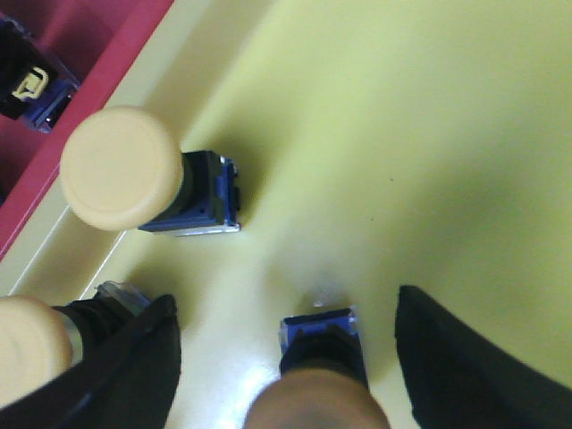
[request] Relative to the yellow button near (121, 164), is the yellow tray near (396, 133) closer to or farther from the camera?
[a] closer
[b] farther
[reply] [b] farther
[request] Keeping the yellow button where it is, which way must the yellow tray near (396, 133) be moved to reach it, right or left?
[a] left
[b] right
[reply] [a] left
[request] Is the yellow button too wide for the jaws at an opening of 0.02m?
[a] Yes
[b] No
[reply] [a] Yes
